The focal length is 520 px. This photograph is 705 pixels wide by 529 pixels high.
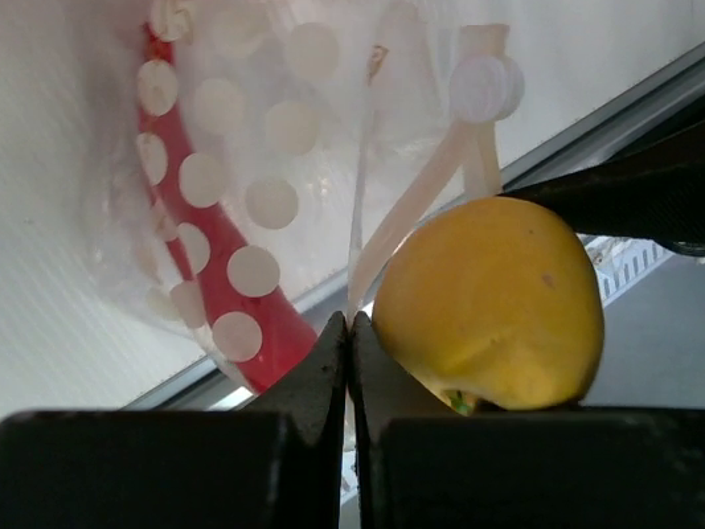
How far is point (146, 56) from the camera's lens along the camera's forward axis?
21.1 cm

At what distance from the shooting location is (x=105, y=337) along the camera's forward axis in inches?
9.59

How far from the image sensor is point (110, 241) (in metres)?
0.230

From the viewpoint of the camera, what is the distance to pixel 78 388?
0.808 feet

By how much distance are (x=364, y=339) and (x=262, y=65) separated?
15.9 cm

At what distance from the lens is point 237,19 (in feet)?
0.722

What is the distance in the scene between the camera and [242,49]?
8.83 inches

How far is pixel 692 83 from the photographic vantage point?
0.364 m

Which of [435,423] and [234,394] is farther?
[234,394]

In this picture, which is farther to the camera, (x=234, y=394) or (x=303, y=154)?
(x=234, y=394)

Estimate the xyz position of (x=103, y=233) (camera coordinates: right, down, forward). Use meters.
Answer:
(-0.110, -0.014, 0.228)

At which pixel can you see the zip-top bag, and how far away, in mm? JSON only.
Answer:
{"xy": [258, 139], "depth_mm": 240}

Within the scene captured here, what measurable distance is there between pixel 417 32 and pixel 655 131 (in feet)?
0.695

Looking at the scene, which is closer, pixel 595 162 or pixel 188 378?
pixel 188 378

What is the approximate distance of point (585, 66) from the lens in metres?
0.317

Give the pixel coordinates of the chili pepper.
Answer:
(185, 273)

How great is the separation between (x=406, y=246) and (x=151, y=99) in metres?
0.140

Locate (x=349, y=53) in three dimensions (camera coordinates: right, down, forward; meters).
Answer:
(-0.001, -0.101, 0.245)
